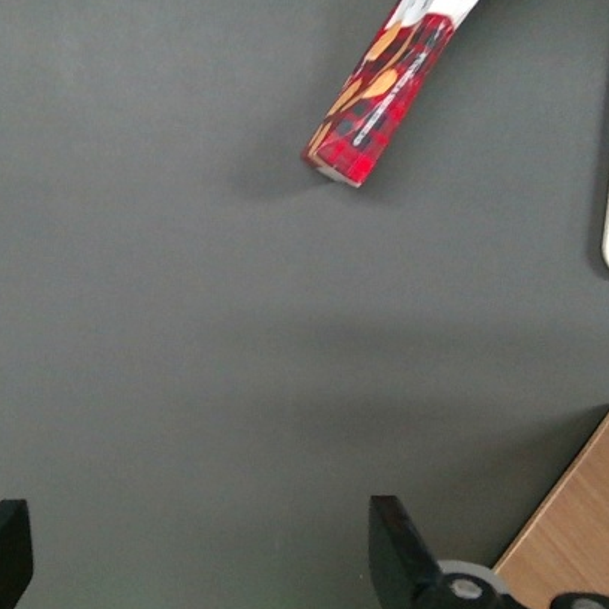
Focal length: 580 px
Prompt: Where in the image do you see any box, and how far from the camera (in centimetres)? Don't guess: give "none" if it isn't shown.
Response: (393, 85), 39.0 cm

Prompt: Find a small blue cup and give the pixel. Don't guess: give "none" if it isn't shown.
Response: none

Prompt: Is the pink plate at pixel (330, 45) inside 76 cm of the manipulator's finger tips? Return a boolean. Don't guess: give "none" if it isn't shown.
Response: none

